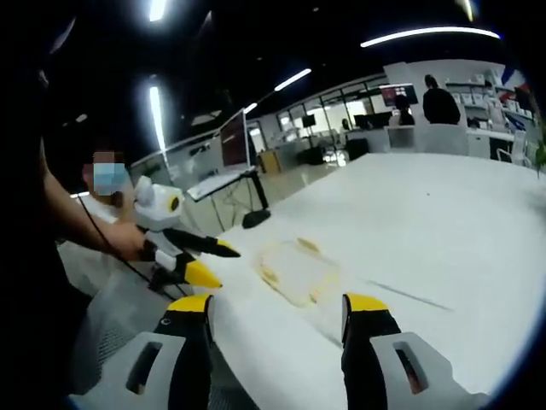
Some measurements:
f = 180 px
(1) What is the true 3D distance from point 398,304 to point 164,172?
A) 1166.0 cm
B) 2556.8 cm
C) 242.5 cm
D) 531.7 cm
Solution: D)
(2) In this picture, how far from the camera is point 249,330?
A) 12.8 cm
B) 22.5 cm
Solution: B)
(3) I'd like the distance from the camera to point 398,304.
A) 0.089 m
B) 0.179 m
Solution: B)
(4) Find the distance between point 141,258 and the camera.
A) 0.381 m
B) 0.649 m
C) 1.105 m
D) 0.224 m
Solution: D)
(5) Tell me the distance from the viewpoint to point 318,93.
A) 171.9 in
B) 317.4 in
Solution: A)
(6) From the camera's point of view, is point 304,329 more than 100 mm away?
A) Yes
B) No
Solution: A)
